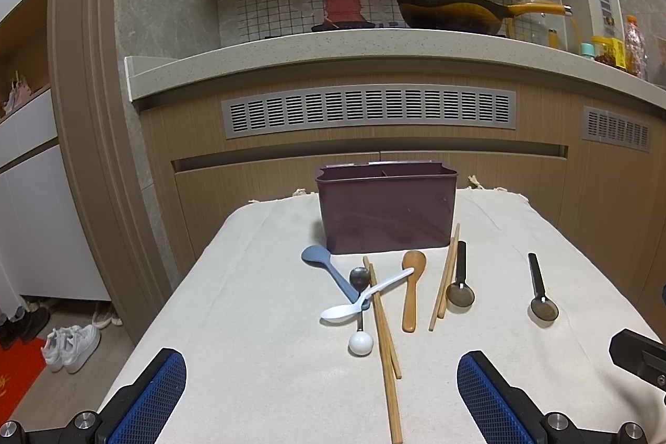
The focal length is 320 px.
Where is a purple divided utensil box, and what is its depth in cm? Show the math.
Pixel: (386, 210)
Opposite edges: (321, 211), (454, 201)
Size in pixels = sqrt((454 - 321)**2 + (211 - 201)**2) = 133 px
True size ~ 17.6 cm
Depth = focal length * true size / size in pixels = 320 * 17.6 / 133 = 42.3 cm
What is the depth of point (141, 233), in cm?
59.9
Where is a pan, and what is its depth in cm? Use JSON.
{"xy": [450, 11], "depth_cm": 57.1}
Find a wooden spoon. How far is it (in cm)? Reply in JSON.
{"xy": [411, 289], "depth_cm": 34.3}
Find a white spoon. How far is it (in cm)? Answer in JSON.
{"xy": [342, 312], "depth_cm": 31.8}
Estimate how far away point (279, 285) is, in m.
0.380
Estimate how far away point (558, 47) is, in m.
0.698
